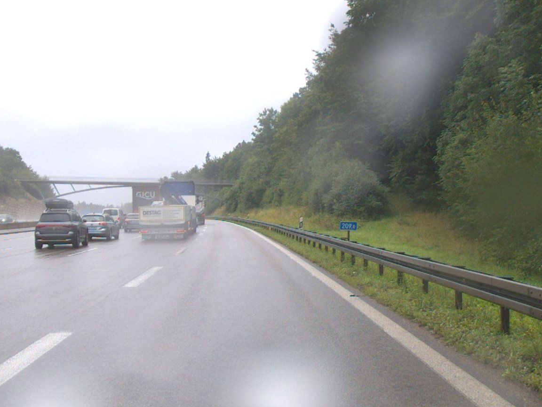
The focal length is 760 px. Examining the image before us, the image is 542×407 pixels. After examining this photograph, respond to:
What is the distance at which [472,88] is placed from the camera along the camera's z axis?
41.0m

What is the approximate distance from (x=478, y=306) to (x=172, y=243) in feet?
106

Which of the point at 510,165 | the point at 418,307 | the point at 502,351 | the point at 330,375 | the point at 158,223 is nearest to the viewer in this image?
the point at 330,375

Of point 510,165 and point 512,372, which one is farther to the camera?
point 510,165

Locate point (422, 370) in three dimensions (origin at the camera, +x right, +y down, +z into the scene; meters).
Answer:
(1.50, 1.57, 7.51)

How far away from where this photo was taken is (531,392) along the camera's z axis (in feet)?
21.5

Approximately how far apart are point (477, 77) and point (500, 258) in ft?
59.9

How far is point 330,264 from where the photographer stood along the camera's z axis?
859 inches

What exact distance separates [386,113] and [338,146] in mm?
5332

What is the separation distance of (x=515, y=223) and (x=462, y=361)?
14.7 metres

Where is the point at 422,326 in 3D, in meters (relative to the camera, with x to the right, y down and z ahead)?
(2.06, 1.60, 10.32)

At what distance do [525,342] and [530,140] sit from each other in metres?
12.0

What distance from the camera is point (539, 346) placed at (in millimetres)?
7769

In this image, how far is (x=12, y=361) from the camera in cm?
777

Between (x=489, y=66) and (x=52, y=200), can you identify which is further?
(x=489, y=66)

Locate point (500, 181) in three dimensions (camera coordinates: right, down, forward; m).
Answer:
(7.29, -0.68, 24.14)

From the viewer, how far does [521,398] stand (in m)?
6.38

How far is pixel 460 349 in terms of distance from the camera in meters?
8.57

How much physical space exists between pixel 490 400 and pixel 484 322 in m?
3.78

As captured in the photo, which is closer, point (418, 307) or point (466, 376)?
point (466, 376)

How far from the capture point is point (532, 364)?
744cm

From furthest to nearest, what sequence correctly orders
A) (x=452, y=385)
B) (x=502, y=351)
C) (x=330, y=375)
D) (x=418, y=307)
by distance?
(x=418, y=307) > (x=502, y=351) > (x=330, y=375) > (x=452, y=385)

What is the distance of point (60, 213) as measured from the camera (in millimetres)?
32755
